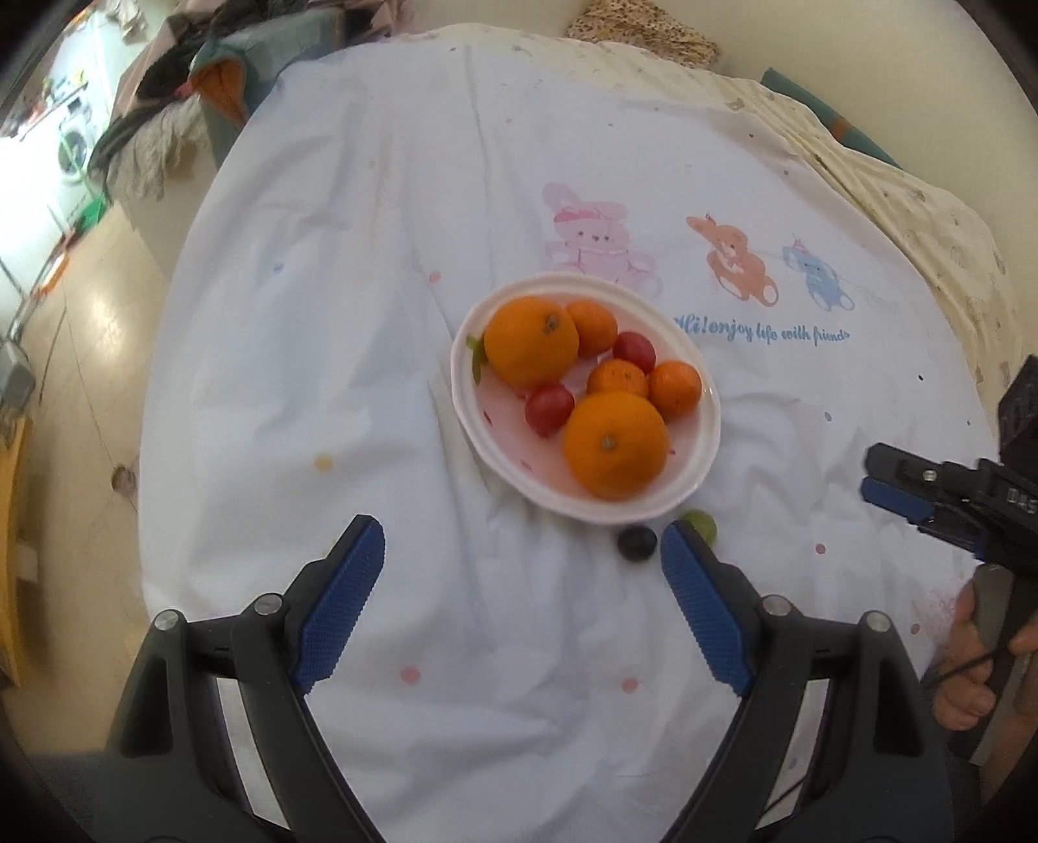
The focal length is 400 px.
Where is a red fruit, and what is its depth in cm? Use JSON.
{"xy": [549, 405], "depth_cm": 24.9}
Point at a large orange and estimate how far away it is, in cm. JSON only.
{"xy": [614, 437], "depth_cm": 21.5}
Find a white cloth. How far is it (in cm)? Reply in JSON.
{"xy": [520, 683], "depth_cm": 18.2}
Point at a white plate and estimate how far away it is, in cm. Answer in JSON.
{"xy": [488, 408], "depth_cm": 25.6}
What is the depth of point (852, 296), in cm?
41.2
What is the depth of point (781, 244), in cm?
42.6
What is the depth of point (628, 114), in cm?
52.9
